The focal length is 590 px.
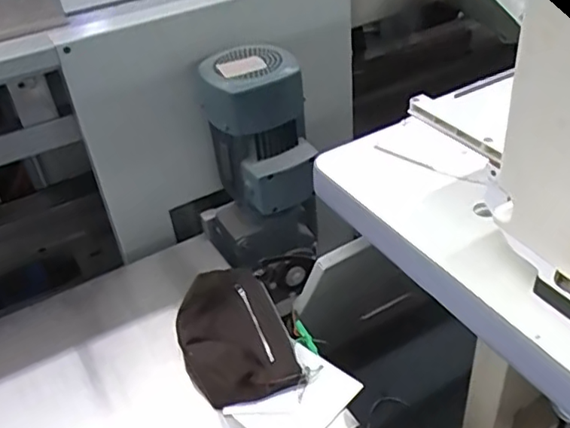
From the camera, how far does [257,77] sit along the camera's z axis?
0.891m

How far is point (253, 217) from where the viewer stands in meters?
1.040

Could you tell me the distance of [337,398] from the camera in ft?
2.430

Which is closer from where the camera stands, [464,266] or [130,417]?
[464,266]

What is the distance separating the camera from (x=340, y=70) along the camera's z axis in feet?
3.661

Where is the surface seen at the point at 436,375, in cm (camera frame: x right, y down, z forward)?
(34.7, 37.0, 135.3)

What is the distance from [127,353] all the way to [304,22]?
0.642 metres

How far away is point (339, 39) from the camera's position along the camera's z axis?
110.5cm

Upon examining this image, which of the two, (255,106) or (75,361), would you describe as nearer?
(75,361)

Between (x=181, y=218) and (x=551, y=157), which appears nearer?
(x=551, y=157)

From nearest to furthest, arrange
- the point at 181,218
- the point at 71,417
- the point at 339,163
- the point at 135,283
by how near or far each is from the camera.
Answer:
the point at 339,163 < the point at 71,417 < the point at 135,283 < the point at 181,218

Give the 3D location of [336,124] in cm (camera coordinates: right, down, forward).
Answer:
(9.9, -17.2, 113.8)

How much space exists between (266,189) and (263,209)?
0.048 meters

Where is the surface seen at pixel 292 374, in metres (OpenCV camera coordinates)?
(0.009, 0.203, 0.745)

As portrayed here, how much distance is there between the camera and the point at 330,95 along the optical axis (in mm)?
1115

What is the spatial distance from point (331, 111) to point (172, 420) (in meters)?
0.619

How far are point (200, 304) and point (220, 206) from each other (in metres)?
0.320

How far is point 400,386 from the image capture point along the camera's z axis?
135.9 cm

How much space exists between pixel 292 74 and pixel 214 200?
0.313 m

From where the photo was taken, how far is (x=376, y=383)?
1.370 metres

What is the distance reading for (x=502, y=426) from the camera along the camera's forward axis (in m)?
0.940

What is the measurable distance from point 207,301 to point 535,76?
690mm

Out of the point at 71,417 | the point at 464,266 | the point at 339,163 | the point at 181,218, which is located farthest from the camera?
the point at 181,218
